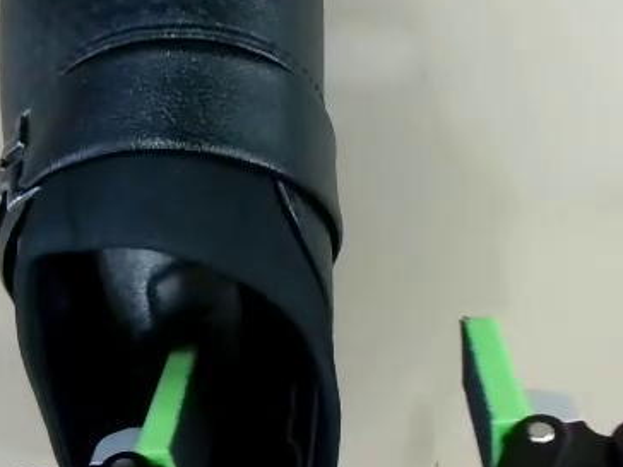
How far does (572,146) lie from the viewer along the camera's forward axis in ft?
0.68

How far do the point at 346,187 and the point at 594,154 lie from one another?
9.3cm

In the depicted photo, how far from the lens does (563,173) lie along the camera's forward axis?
8.30 inches

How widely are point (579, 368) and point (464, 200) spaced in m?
0.09

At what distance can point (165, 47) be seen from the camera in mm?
120

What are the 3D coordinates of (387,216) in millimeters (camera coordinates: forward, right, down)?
(207, 25, -6)

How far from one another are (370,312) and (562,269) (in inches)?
2.95

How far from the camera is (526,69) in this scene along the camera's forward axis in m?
0.20

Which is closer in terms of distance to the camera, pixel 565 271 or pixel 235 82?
pixel 235 82

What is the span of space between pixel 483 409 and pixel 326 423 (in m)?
0.03

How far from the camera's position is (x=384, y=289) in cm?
21.5

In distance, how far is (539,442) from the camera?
0.10m

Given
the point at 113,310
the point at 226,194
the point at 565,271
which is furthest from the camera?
the point at 565,271

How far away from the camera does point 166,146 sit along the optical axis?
11.0cm

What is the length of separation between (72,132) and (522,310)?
0.577 ft

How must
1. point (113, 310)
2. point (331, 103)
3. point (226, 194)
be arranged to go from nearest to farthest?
point (226, 194) < point (113, 310) < point (331, 103)

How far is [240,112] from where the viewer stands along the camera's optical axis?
11.8cm

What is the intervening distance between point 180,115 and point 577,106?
0.496 feet

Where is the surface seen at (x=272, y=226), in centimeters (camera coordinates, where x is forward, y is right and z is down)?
(11.3, -0.7, -0.1)

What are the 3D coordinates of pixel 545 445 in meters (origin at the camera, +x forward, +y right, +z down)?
(0.096, 0.039, 0.036)

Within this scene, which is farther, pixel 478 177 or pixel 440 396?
pixel 440 396

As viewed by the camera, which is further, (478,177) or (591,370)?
(591,370)

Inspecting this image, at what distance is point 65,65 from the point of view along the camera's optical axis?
0.12 metres
